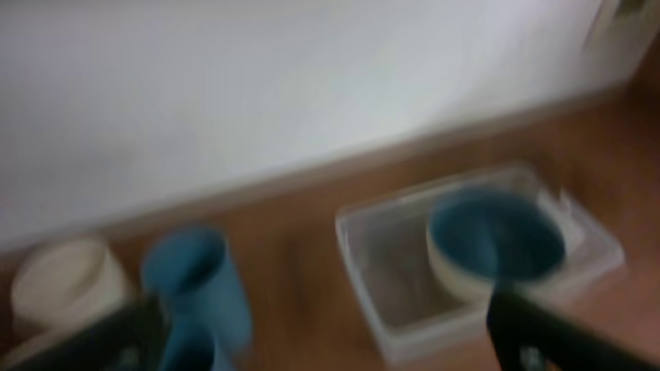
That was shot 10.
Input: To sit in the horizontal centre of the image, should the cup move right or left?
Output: right
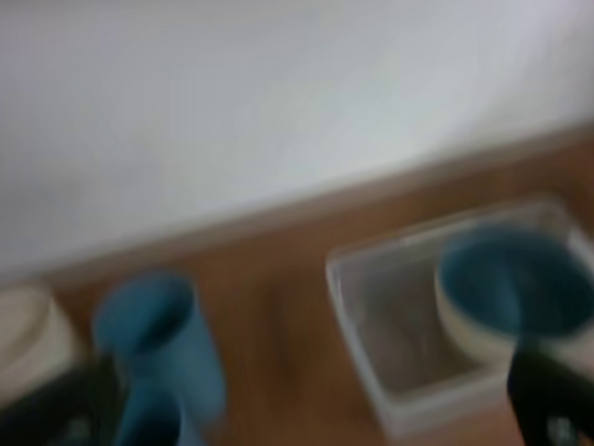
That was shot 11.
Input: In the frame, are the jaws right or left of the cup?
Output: right
